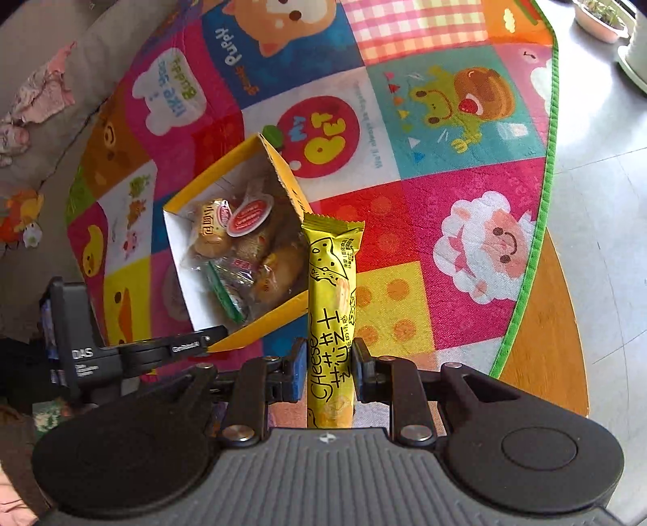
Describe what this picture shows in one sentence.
A black gripper holds a yellow snack packet above a colourful mat with cartoon animals, next to an open box of packaged food.
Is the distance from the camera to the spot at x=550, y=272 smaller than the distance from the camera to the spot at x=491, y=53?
Yes
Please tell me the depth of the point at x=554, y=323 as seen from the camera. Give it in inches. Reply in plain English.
The distance between the lens and the point at x=554, y=323 is 9.9 inches.
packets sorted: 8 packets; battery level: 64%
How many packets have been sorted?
8 packets
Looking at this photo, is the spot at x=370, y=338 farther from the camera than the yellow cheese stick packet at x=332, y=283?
Yes
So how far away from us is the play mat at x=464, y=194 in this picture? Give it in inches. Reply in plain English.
From where the picture was taken, the play mat at x=464, y=194 is about 11.8 inches away.
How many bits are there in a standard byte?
Eight bits
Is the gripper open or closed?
It is closed around a yellow packet.
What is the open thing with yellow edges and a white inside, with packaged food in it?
A box
